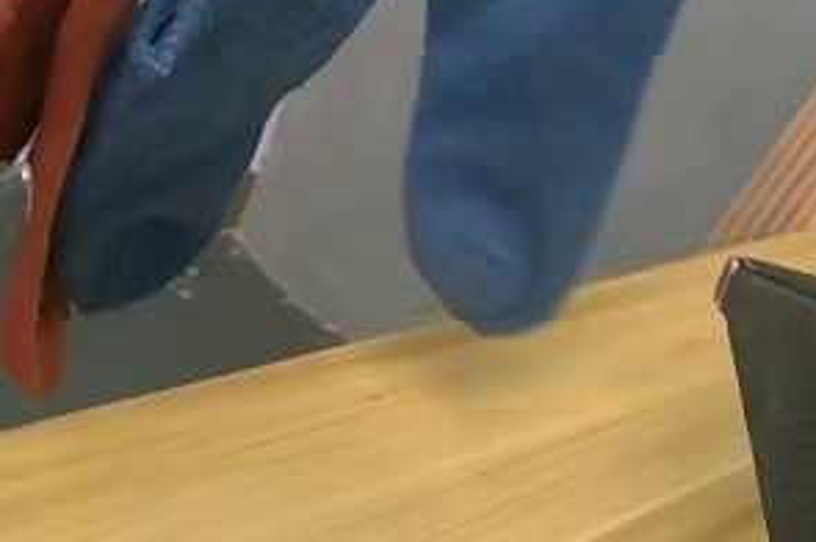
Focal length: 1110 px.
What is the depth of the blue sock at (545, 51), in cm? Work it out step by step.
Real size ≈ 6.8 cm
Endpoints: (430, 8), (642, 87)
Size in pixels = √((642 − 430)² + (87 − 8)²) = 226 px
Depth = focal length × real size ÷ size in pixels = 1110 × 6.8 ÷ 226 = 33.4 cm
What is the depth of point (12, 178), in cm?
9.7
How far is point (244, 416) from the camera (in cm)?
41.9
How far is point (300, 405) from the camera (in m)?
0.429
